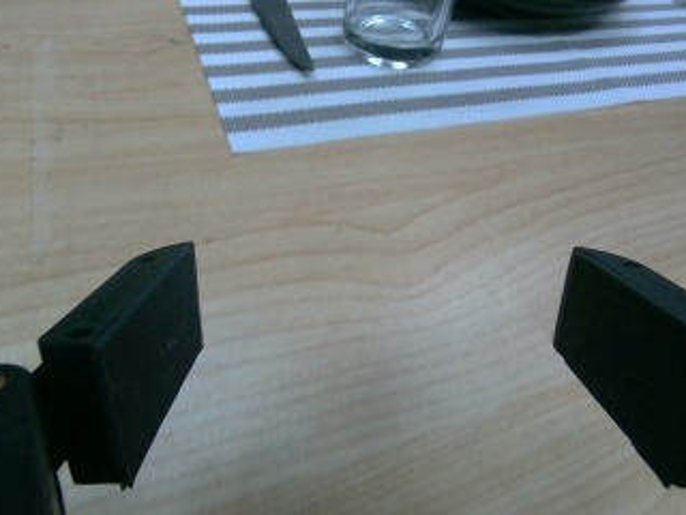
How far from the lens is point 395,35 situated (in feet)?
0.786

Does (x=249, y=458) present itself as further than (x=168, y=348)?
Yes

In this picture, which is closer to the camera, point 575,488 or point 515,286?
point 575,488

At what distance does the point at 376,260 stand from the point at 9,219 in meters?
0.131

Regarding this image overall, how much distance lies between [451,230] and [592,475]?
3.67 inches

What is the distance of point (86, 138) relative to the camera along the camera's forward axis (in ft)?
0.632

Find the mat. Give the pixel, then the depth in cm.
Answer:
(526,86), 26.0 cm

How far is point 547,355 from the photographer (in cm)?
15.4

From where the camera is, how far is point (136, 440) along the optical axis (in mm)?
72

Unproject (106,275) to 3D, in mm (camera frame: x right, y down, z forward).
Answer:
(-79, 6, 153)

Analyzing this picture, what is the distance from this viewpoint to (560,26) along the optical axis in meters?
0.315

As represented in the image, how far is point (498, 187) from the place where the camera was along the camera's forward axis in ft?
0.667

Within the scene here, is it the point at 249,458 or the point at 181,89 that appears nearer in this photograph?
the point at 249,458

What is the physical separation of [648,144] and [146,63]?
0.846 ft

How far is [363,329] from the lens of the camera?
0.151 m

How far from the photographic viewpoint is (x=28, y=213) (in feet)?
0.540

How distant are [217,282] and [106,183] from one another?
0.214 feet

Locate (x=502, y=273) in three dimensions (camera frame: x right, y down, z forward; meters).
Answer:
(0.059, 0.006, 0.173)
